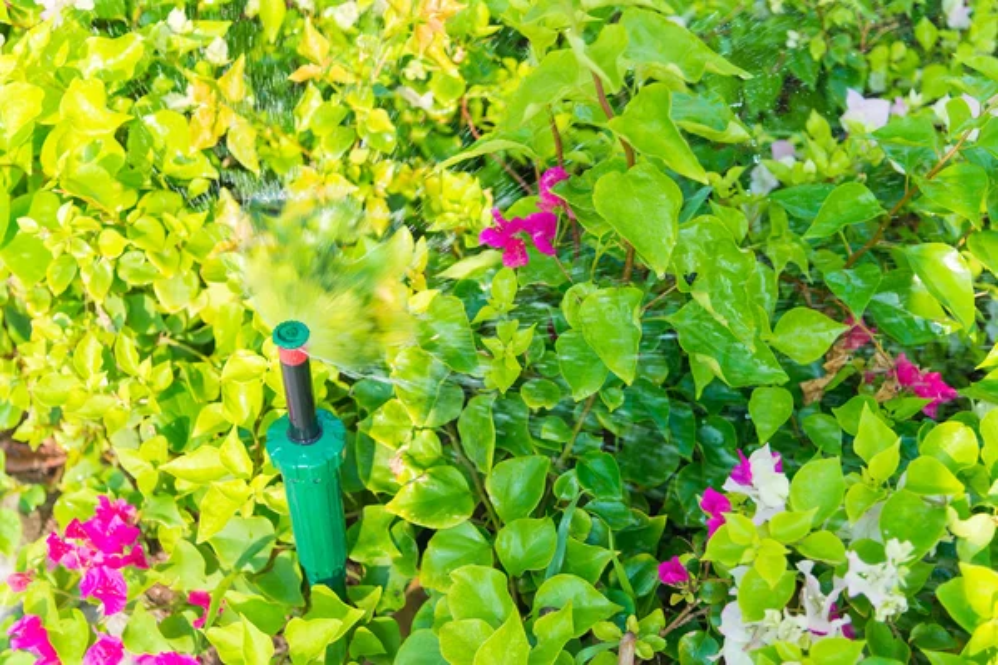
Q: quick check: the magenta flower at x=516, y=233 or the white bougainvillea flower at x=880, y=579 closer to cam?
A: The white bougainvillea flower
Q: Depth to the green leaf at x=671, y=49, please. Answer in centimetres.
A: 78.7 cm
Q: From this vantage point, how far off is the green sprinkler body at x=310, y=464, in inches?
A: 35.6 in
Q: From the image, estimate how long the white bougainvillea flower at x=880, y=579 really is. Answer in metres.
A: 0.045 m
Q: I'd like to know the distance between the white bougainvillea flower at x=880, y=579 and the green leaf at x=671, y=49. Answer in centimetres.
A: 31.4 cm
